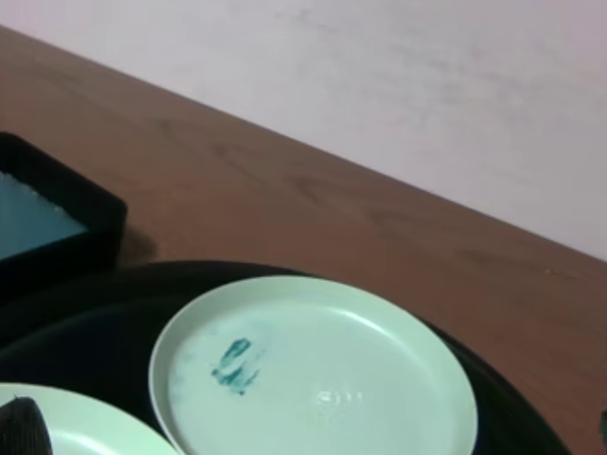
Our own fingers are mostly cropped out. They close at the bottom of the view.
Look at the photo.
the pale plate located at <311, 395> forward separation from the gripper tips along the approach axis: 7.6 in.
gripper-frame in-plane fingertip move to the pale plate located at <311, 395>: 0.1 in left; 6.3 in down.
